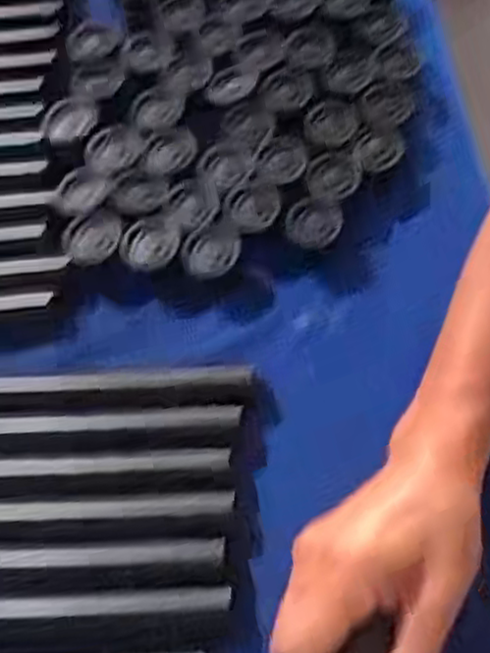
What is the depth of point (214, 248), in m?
0.466
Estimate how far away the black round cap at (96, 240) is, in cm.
46.9
